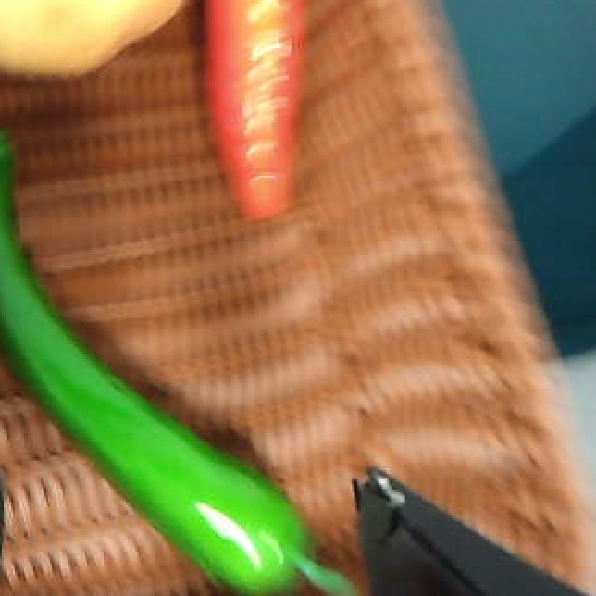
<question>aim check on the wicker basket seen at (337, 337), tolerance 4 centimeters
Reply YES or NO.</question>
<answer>NO</answer>
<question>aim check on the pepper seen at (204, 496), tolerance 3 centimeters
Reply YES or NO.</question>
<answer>NO</answer>
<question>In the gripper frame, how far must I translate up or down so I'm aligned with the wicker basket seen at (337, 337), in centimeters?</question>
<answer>down 3.0 centimeters</answer>
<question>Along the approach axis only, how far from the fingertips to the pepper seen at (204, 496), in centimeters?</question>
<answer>8.6 centimeters</answer>
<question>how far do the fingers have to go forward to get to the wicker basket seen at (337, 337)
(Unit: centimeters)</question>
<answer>14.9 centimeters</answer>
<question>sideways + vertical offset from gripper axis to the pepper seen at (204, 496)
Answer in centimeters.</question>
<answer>right 0.6 centimeters; down 5.3 centimeters</answer>
